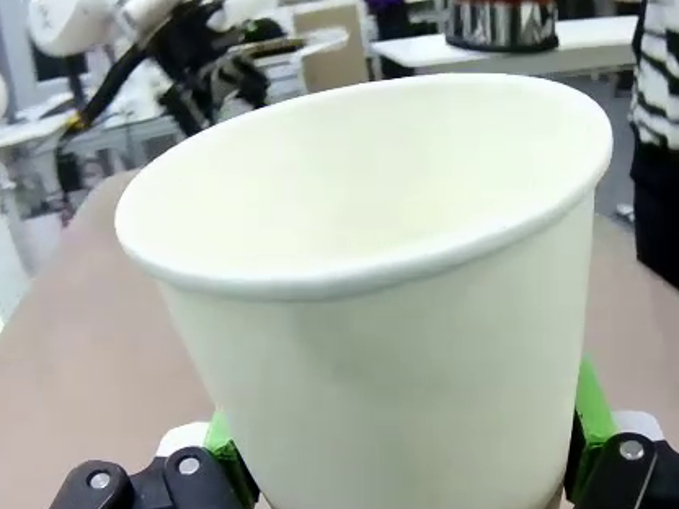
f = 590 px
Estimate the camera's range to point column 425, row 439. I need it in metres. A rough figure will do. 0.08 metres
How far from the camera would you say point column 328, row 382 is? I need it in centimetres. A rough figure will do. 7 centimetres
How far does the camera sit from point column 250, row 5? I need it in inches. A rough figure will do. 22 inches
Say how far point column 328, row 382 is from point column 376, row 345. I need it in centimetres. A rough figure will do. 1 centimetre
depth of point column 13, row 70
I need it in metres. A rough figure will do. 5.58 metres
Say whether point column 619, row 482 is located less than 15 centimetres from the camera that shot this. Yes
